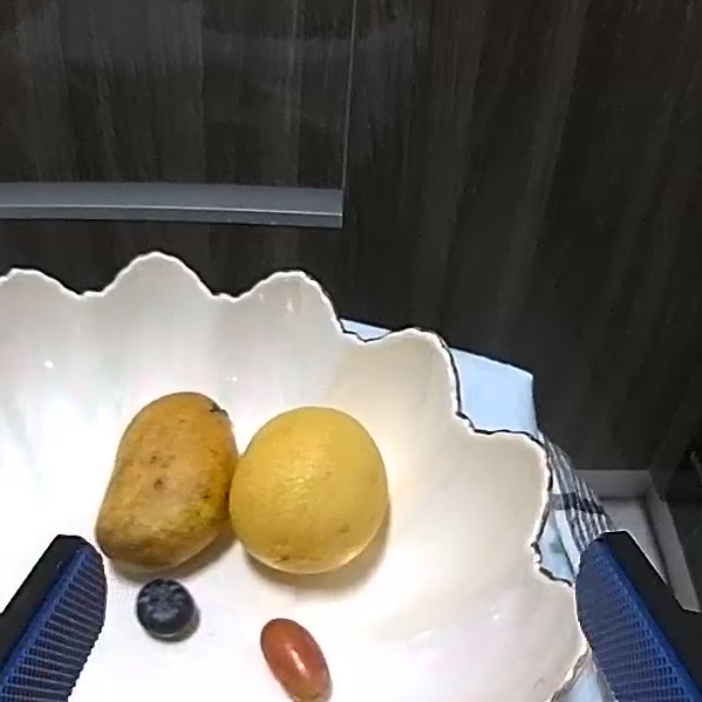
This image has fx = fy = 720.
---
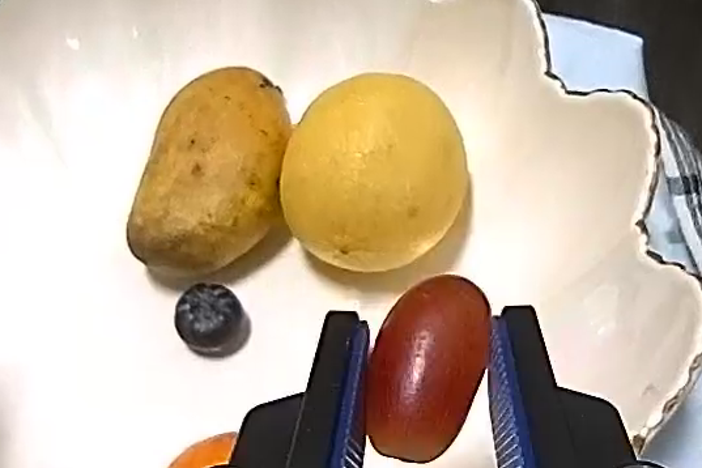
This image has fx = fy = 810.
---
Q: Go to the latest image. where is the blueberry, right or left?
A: left
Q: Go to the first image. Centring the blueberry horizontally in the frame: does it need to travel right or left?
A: right
